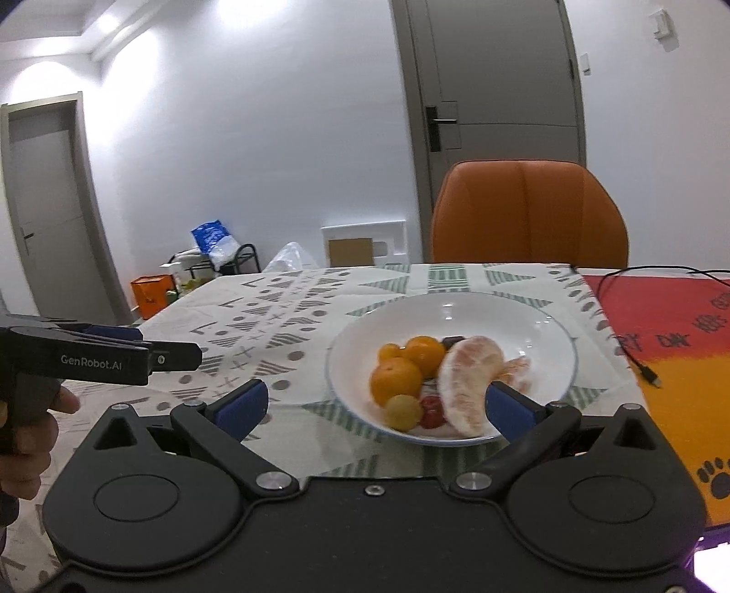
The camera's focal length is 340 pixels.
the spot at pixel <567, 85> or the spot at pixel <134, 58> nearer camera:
the spot at pixel <567, 85>
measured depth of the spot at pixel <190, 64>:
1.51 meters
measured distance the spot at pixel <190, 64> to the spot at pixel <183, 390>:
2.20 meters
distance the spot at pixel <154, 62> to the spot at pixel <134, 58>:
0.28 meters
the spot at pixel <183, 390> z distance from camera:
0.31 meters
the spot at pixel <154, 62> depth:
1.52 meters
